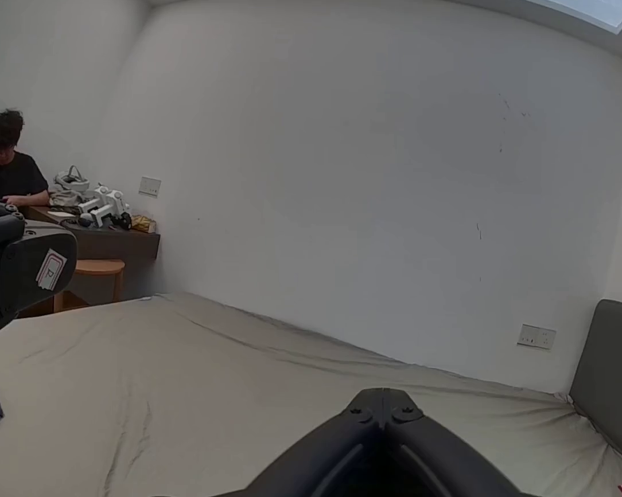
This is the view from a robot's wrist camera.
- For the log: distance between the spot at 321,275 and the spot at 561,192?
(a) 1157 mm
(b) 818 mm
- a
- For the log: distance between the spot at 524,225 and the spot at 601,20?
(a) 1243 mm
(b) 2460 mm
- a
- For the log: distance between the spot at 225,133 and the spot at 527,219?
(a) 949 mm
(b) 1538 mm
(c) 2492 mm
(d) 4037 mm
- b
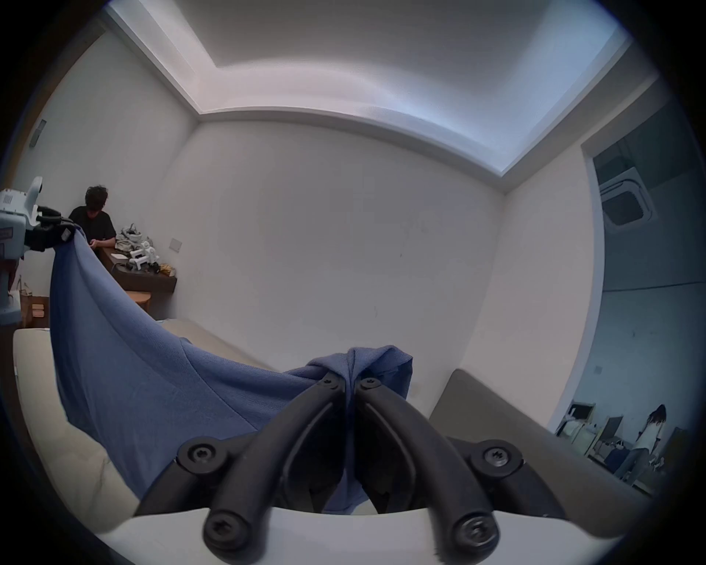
- For the log: distance between the spot at 413,323 and the spot at 236,221?
(a) 1439 mm
(b) 826 mm
- a
- For the log: distance between the spot at 379,155 and the spot at 455,297?
(a) 2091 mm
(b) 1141 mm
- b
- For the log: distance between the spot at 387,169 and the spot at 506,248?
(a) 992 mm
(b) 1951 mm
- a
